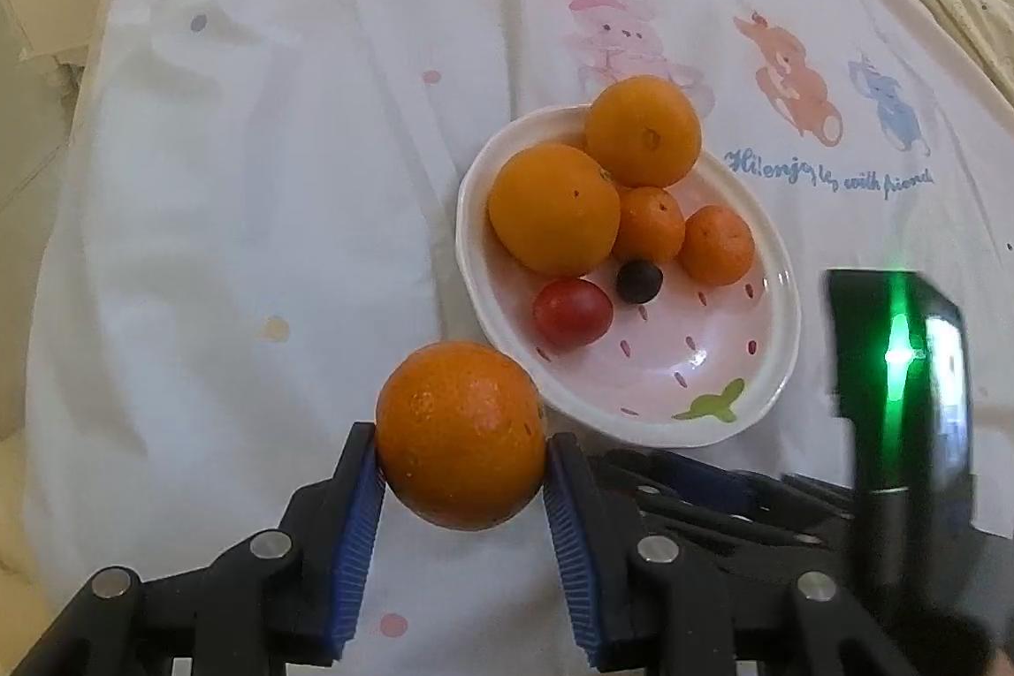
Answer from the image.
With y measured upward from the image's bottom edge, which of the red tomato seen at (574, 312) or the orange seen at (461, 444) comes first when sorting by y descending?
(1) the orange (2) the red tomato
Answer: 2
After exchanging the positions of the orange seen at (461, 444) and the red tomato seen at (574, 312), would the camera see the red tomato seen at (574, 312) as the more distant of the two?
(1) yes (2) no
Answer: 2
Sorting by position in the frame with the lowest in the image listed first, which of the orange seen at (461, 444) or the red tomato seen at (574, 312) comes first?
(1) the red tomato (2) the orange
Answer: 2
